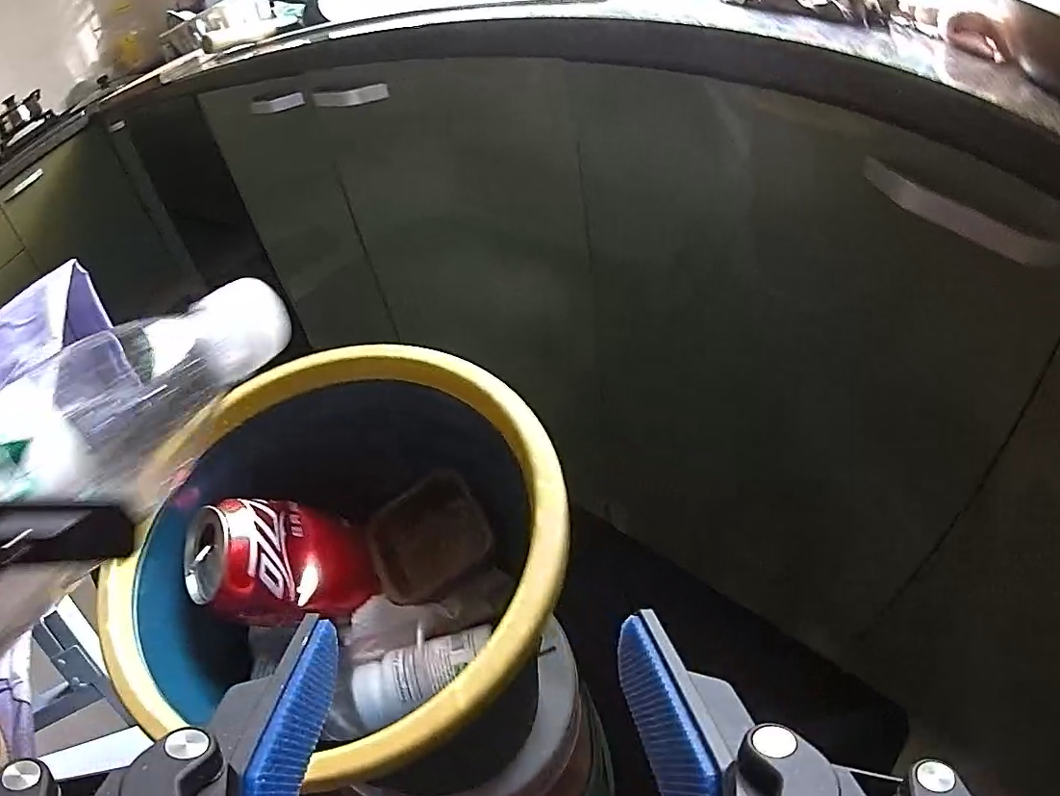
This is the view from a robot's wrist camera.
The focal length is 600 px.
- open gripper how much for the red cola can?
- 72 millimeters
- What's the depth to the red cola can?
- 310 millimeters
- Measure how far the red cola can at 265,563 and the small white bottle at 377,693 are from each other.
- 94 millimeters
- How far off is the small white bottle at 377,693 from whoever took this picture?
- 309 millimeters
